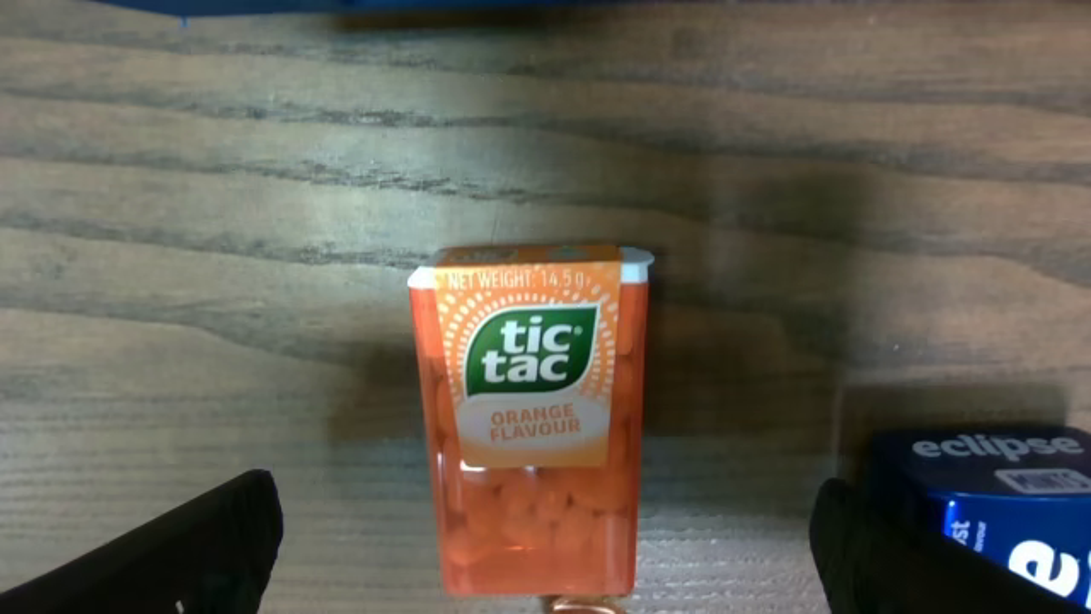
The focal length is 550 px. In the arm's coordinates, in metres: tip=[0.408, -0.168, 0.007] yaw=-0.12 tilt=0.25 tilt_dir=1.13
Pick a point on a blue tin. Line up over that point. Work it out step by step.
Blue tin: pixel (998, 495)
Where the gripper would land: (535, 510)
Gap right in the image ≈ 0.072 m
Gap up in the image ≈ 0.009 m
Image right, in the arm's axes = (cos(yaw), sin(yaw)) = (cos(-0.12), sin(-0.12)) = (0.993, -0.120)
Image up, in the arm's axes = (-sin(yaw), cos(yaw)) = (0.120, 0.993)
Move = gap right * image right + gap up * image up = 0.072 * (0.993, -0.120) + 0.009 * (0.120, 0.993) = (0.073, 0.000) m
Goal = tip + move = (0.408, -0.168) + (0.073, 0.000) = (0.481, -0.168) m
Distance to move = sqrt(0.073^2 + 0.000^2) = 0.073 m
Lined up to begin with (within 0.02 m)? 0.073 >= 0.02, so no
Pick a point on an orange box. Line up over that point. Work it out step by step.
Orange box: pixel (531, 411)
Where the gripper would land: (535, 510)
Gap right in the image ≈ 0.000 m
Gap up in the image ≈ 0.019 m
Image right, in the arm's axes = (cos(yaw), sin(yaw)) = (cos(-0.12), sin(-0.12)) = (0.993, -0.120)
Image up, in the arm's axes = (-sin(yaw), cos(yaw)) = (0.120, 0.993)
Move = gap right * image right + gap up * image up = 0.000 * (0.993, -0.120) + 0.019 * (0.120, 0.993) = (0.002, 0.019) m
Goal = tip + move = (0.408, -0.168) + (0.002, 0.019) = (0.410, -0.149) m
Distance to move = sqrt(0.002^2 + 0.019^2) = 0.019 m
Lined up to begin with (within 0.02 m)? 0.019 < 0.02, so yes
